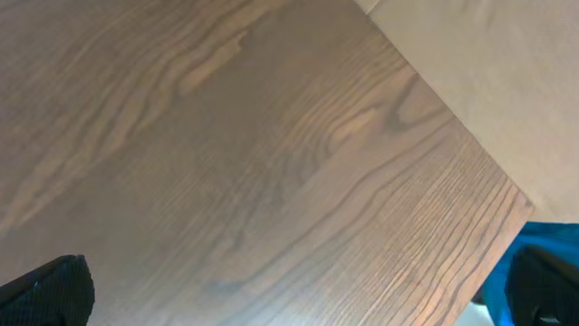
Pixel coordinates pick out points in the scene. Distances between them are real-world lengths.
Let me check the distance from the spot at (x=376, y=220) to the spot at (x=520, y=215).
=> 23.0 centimeters
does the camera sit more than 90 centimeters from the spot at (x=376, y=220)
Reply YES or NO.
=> NO
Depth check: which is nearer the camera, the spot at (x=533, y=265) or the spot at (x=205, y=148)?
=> the spot at (x=533, y=265)
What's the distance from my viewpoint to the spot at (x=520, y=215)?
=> 58.9 centimeters
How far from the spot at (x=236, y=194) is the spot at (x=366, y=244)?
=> 17.7 centimeters
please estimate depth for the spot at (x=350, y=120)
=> 54.1 centimeters
